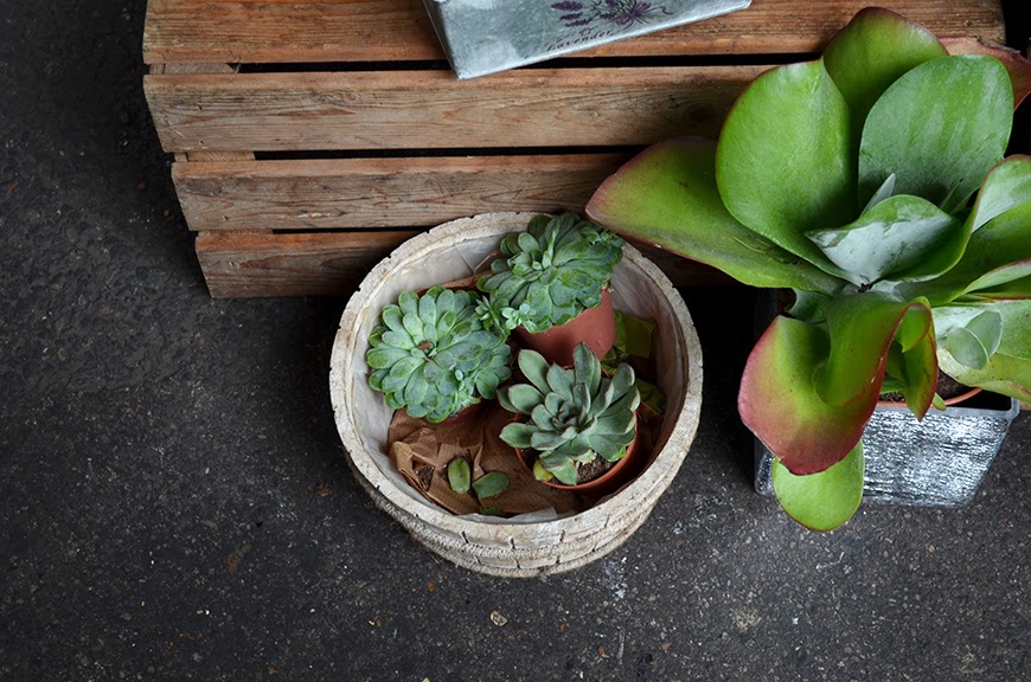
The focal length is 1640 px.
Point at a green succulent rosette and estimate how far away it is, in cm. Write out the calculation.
Position in the image: (436, 354)
Edges: (365, 354), (511, 355)
Size in pixels = √((511 - 365)² + (355 - 354)²) = 146 px
Actual size ≈ 11.1 cm
Distance from the camera = focal length × actual size / size in pixels = 1640 × 11.1 / 146 = 124.7 cm
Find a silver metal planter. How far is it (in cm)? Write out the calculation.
Position in the image: (923, 454)
Edges: (755, 487), (1009, 428)
Size in pixels = √((1009 - 755)² + (487 - 428)²) = 261 px
Actual size ≈ 19.5 cm
Distance from the camera = focal length × actual size / size in pixels = 1640 × 19.5 / 261 = 122.5 cm
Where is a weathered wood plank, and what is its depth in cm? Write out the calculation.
Position in the image: (443, 109)
Edges: (154, 114), (761, 71)
Size in pixels = √((761 - 154)² + (114 - 71)²) = 609 px
Actual size ≈ 43.7 cm
Distance from the camera = focal length × actual size / size in pixels = 1640 × 43.7 / 609 = 117.7 cm
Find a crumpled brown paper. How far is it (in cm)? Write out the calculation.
Position in the image: (482, 458)
Edges: (390, 430), (584, 508)
Size in pixels = √((584 - 390)² + (508 - 430)²) = 209 px
Actual size ≈ 16.8 cm
Distance from the camera = focal length × actual size / size in pixels = 1640 × 16.8 / 209 = 131.8 cm
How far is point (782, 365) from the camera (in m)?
1.101
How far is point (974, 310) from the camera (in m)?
1.081
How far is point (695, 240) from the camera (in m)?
1.137
